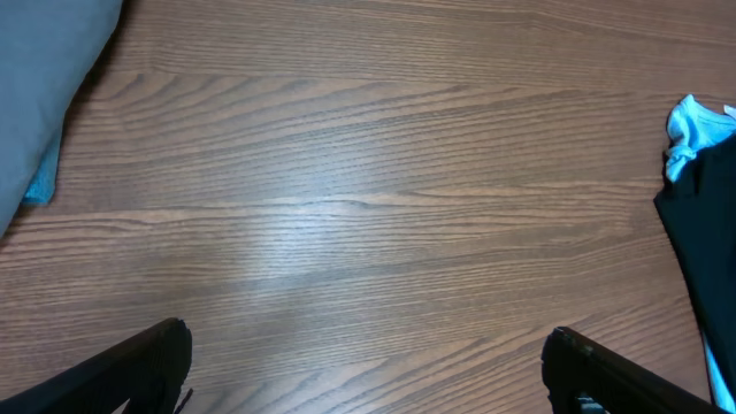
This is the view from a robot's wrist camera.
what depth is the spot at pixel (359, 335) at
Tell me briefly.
About 0.361 m.
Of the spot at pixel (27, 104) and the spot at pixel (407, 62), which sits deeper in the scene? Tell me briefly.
Farther: the spot at pixel (407, 62)
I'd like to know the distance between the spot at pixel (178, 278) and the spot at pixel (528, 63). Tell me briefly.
Approximately 0.458 m.
